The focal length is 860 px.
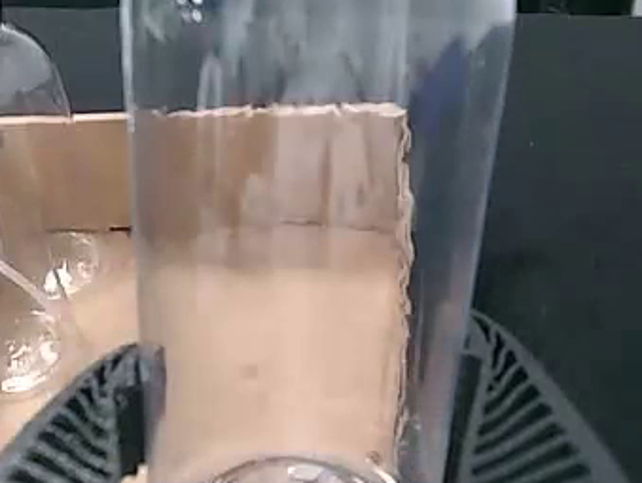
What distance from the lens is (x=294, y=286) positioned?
0.096 metres

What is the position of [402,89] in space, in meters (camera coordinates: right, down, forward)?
(0.008, -0.016, 0.088)

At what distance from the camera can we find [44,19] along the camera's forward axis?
0.471 metres

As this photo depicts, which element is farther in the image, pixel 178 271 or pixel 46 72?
pixel 46 72

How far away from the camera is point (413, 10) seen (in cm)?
8.5

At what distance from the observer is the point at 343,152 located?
89 millimetres

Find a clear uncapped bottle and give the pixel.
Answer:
(313,133)

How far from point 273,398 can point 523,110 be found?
11.04 inches

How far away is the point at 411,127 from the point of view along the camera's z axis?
90mm

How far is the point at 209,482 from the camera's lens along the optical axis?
11.0cm

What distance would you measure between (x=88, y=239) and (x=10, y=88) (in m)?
0.076

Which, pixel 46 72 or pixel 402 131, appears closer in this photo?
pixel 402 131

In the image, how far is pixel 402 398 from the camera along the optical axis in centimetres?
10.5

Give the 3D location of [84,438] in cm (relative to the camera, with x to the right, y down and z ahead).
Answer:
(-2.8, 2.3, 10.4)

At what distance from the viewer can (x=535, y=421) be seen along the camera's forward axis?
99 millimetres

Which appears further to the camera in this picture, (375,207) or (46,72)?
(46,72)

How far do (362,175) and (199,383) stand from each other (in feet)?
0.110
